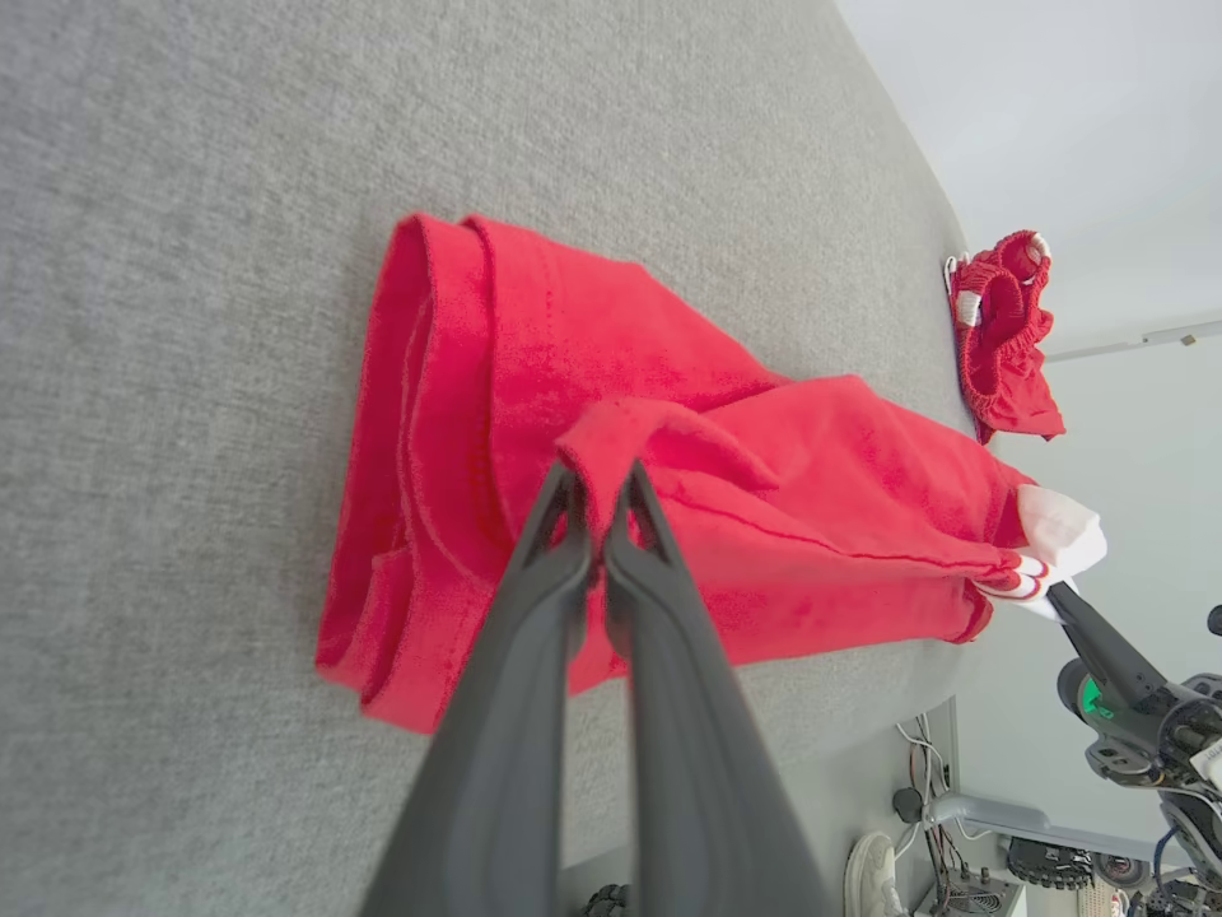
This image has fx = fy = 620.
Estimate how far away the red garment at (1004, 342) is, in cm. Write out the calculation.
True span ~ 14.2 cm
Opposite edges: (996, 244), (1013, 431)
Span in the image = sqrt((1013 - 996)**2 + (431 - 244)**2) = 188 px
Distance = focal length * true span / span in the image = 620 * 14.2 / 188 = 46.8 cm
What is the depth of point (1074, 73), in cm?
60.4
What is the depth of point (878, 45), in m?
0.584
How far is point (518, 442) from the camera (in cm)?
11.8
